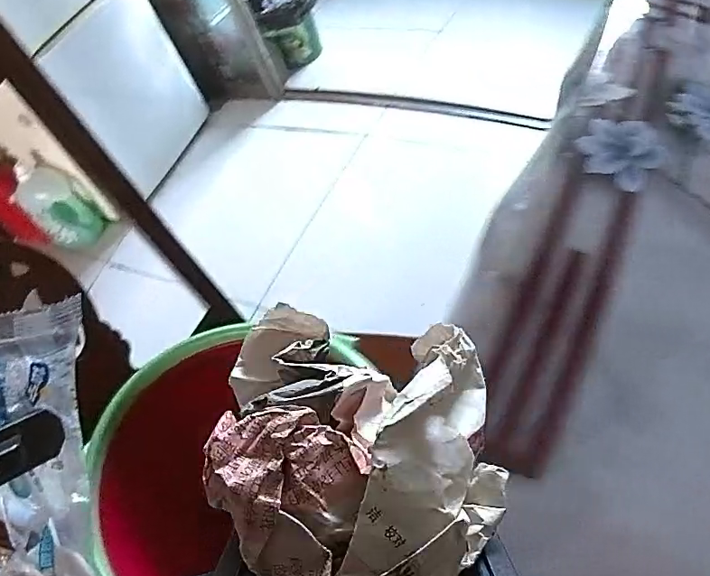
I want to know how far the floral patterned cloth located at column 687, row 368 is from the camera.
Maybe 22.7 centimetres.

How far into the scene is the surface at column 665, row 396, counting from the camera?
Close to 22.2 centimetres.

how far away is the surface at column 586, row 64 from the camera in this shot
Approximately 37.6 centimetres.

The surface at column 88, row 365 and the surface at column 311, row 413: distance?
Somewhere around 47.8 centimetres.

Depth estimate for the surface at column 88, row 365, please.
Maybe 50.5 centimetres.

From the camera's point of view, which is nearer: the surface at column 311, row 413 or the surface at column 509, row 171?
The surface at column 311, row 413 is closer.

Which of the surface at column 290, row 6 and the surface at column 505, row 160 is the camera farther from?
The surface at column 290, row 6 is farther.

